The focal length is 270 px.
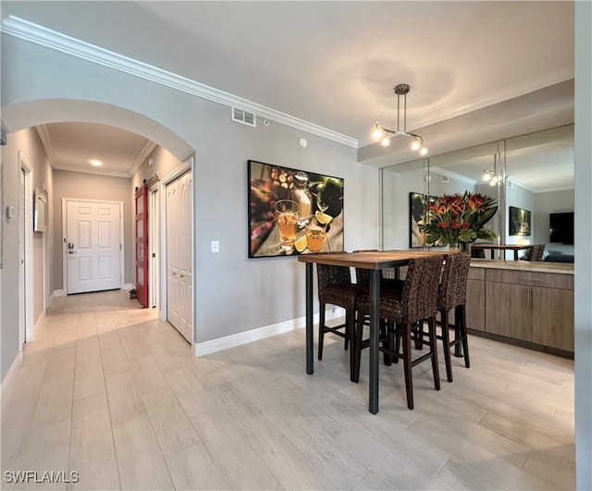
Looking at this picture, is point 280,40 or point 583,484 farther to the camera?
point 280,40

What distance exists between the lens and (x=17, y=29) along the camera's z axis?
6.06 feet

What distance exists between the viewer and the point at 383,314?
6.32 feet

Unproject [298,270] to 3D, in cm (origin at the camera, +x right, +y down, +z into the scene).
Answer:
(3, 33, 355)

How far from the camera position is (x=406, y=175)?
4.44 m

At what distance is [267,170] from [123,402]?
252 centimetres

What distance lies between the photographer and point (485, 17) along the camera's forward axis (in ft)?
6.08

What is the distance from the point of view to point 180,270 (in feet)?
10.9

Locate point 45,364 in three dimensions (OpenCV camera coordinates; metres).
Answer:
(-2.34, 1.12, 2.54)

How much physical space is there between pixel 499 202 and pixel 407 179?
4.57 feet

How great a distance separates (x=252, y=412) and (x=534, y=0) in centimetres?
326

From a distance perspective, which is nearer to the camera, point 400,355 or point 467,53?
point 400,355

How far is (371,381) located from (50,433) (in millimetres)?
2017

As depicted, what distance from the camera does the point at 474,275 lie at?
317 cm

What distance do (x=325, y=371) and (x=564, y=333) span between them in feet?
7.59

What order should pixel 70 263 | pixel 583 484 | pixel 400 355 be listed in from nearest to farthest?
pixel 583 484, pixel 400 355, pixel 70 263

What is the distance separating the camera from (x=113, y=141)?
14.1 ft

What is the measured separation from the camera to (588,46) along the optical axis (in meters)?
1.01

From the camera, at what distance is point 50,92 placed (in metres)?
1.99

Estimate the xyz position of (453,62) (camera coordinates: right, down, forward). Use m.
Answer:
(1.35, -1.57, 2.32)

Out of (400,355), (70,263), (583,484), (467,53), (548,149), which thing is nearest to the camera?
(583,484)

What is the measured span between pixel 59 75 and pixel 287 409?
2954 mm
